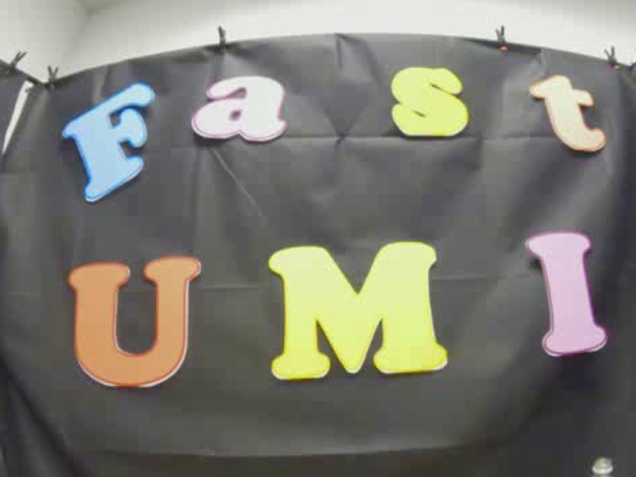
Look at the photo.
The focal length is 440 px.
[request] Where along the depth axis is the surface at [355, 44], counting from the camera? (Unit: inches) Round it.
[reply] 47 inches
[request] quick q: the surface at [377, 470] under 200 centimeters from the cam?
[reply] Yep
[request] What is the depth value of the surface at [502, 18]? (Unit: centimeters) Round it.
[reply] 129 centimeters
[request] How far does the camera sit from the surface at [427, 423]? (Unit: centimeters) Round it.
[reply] 74 centimeters
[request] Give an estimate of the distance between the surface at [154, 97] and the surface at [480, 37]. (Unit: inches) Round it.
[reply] 40 inches
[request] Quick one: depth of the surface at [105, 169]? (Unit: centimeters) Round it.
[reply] 102 centimeters
